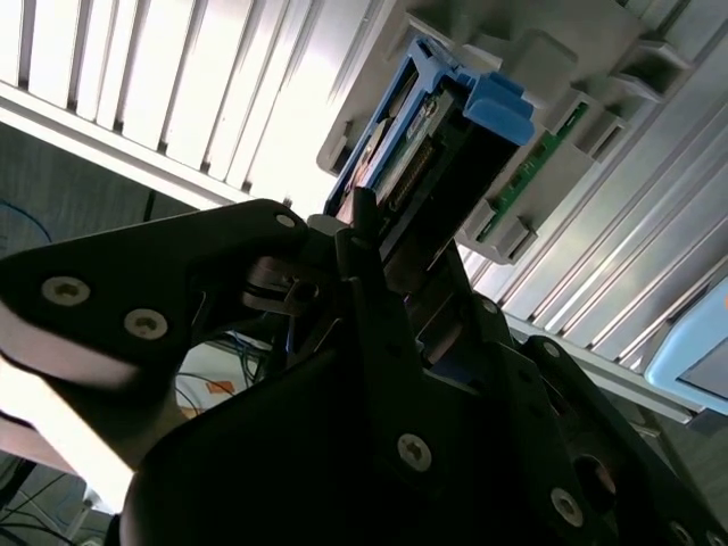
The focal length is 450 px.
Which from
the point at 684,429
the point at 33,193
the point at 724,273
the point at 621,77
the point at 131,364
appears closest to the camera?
the point at 131,364

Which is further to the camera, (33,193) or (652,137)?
(33,193)

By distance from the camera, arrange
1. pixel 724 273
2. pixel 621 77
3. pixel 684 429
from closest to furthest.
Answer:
pixel 621 77
pixel 724 273
pixel 684 429

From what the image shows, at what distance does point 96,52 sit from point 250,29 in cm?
12.9

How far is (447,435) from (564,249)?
395mm

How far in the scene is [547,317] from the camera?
1.543ft

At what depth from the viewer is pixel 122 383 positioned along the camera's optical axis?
0.219 feet

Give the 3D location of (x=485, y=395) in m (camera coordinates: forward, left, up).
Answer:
(0.095, -0.026, -0.026)

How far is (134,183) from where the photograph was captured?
4.259 ft

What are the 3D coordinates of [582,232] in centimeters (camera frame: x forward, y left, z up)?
(42.0, -20.6, 3.5)

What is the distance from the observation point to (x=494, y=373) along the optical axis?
0.096m

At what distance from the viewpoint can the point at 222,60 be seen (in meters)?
0.358

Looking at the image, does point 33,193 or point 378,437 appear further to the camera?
point 33,193

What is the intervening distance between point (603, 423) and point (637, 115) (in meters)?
0.350

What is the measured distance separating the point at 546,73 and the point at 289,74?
21.5 centimetres

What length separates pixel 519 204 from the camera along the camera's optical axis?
1.300ft

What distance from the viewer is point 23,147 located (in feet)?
4.133

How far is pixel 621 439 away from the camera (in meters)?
0.098

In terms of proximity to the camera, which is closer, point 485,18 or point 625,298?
point 485,18

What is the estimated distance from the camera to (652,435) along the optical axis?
148.4 cm

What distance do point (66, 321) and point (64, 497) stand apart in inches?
91.87

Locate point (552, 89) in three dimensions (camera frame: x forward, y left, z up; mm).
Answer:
(223, -94, 90)

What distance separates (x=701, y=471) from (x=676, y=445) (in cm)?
21.5
